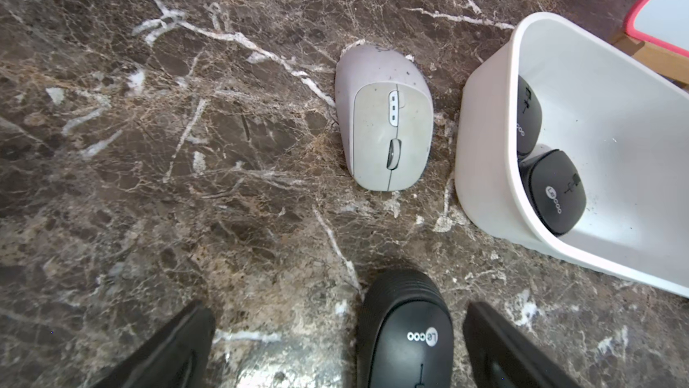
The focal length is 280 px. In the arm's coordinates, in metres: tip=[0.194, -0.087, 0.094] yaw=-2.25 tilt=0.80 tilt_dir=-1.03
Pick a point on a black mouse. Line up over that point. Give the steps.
Black mouse: at (405, 344)
Spot straight below the gripper: (294, 282)
Error right in the picture ~ 0.058 m
Error up in the picture ~ -0.030 m
Picture right, in the arm's axes = (cos(yaw), sin(yaw)) = (cos(-2.25), sin(-2.25)) = (-0.628, -0.778)
Picture up, in the arm's axes = (-sin(yaw), cos(yaw)) = (0.778, -0.628)
Move = error right * picture right + error up * picture up = 0.058 * (-0.628, -0.778) + (-0.030) * (0.778, -0.628) = (-0.060, -0.026) m
New position = tip + move = (0.194, -0.087) + (-0.060, -0.026) = (0.134, -0.113) m
Distance to move = sqrt((-0.060)**2 + (-0.026)**2) = 0.065 m
Lined up already (within 0.02 m)? 0.065 >= 0.02, so no
